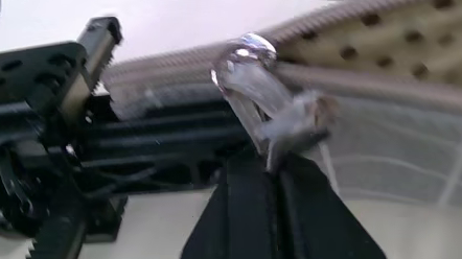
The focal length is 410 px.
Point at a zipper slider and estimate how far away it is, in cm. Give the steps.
Pixel: (283, 122)
Edges: (237, 39), (308, 146)
Apparent span = √((308 - 237)² + (146 - 39)²) = 128 px
Real span ≈ 2.7 cm
Distance = focal length × real span / apparent span = 410 × 2.7 / 128 = 8.6 cm
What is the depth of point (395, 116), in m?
0.09
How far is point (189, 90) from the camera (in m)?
0.11
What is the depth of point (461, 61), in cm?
10.7
